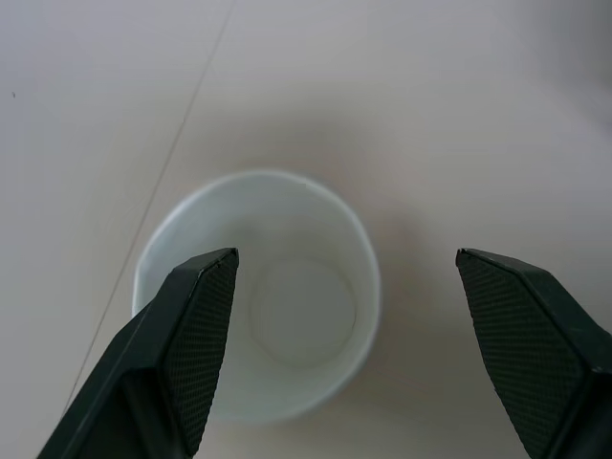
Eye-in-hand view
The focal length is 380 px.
Along the viewing direction, how far away is the spot at pixel x=185, y=337? Tell me briefly. -> The spot at pixel x=185, y=337 is at a depth of 0.066m.
Can you estimate how far the spot at pixel x=219, y=299 is from the spot at pixel x=185, y=337? Answer in a sentence. -> From the spot at pixel x=185, y=337 to the spot at pixel x=219, y=299 it is 0.019m.
Depth-wise, the spot at pixel x=185, y=101 or the spot at pixel x=196, y=410: which comes first? Answer in a sentence. -> Checking the spot at pixel x=185, y=101 against the spot at pixel x=196, y=410, the one with less depth is the spot at pixel x=196, y=410.
How far does the spot at pixel x=219, y=299 lie from the point of view of this shot? Answer in a sentence. -> The camera is separated from the spot at pixel x=219, y=299 by 0.085m.
Find the distance between the spot at pixel x=572, y=423 and the camera. Answer in a sentence. -> The distance between the lens and the spot at pixel x=572, y=423 is 0.061m.
Work out how far the spot at pixel x=596, y=338 is from the camera's viewpoint. Answer in a sentence. -> From the look of it, the spot at pixel x=596, y=338 is 0.062m from the camera.
Compute the depth of the spot at pixel x=536, y=321 in camera coordinates. Answer in a sentence. -> From the look of it, the spot at pixel x=536, y=321 is 0.068m from the camera.
